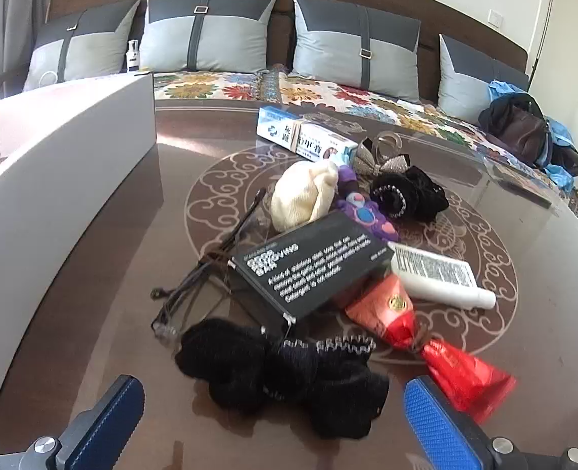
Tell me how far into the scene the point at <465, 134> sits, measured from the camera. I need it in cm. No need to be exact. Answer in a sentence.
That's 103 centimetres.

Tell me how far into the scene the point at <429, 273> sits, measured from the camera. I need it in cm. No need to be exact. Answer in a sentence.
That's 23 centimetres.

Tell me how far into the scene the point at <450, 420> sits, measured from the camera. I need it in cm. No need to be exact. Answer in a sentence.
That's 7 centimetres.

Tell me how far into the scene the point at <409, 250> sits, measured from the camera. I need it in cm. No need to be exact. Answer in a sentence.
That's 25 centimetres.

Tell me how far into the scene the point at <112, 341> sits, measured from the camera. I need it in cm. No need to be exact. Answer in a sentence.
That's 16 centimetres.

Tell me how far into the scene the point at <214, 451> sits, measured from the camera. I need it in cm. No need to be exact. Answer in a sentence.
That's 13 centimetres.

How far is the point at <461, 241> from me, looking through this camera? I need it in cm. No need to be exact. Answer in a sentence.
I'd estimate 31 centimetres.

